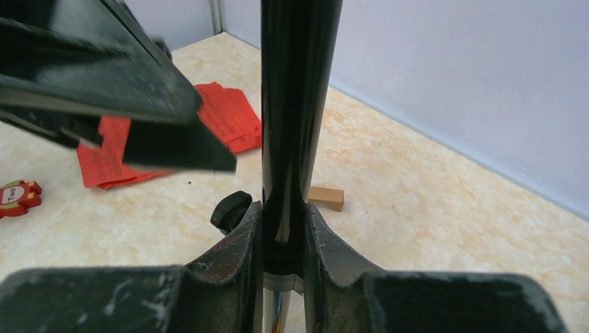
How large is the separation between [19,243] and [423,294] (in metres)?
0.54

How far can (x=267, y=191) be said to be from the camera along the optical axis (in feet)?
0.38

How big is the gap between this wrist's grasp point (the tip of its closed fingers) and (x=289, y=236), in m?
0.03

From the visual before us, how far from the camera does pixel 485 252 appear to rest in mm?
441

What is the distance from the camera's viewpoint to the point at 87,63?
108 mm

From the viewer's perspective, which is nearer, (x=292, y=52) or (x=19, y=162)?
(x=292, y=52)

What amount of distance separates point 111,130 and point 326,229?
1.872 ft

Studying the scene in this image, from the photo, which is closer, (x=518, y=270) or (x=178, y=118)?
(x=178, y=118)

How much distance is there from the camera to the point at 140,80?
0.11 meters

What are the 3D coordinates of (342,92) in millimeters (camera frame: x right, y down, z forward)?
(110, -176, 696)

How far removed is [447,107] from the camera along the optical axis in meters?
0.58

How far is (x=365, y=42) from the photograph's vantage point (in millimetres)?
628

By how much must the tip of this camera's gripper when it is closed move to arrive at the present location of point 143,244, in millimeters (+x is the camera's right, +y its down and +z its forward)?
(-204, 84, 261)

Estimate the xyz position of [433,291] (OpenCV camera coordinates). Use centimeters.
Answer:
(1.5, 1.3, 3.3)

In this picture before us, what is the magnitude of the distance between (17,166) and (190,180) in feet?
0.92

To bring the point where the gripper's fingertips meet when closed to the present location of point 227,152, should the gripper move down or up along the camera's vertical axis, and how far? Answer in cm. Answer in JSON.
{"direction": "up", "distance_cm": 3.2}

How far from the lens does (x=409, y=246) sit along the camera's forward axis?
17.26 inches

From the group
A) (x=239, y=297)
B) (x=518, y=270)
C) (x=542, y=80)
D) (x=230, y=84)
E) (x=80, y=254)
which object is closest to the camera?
(x=239, y=297)

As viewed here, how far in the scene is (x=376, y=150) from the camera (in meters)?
0.57

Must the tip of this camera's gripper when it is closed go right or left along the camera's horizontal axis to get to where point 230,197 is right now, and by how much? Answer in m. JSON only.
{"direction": "left", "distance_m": 0.032}

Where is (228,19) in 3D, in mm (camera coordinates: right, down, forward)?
(-191, -427, 855)

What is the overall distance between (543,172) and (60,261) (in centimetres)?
77.1

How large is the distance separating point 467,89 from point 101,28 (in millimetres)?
590

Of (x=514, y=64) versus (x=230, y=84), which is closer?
(x=514, y=64)

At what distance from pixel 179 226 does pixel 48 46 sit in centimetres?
35.9

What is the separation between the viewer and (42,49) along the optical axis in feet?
0.35

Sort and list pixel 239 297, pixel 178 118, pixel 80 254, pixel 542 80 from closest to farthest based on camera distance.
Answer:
pixel 239 297 → pixel 178 118 → pixel 80 254 → pixel 542 80
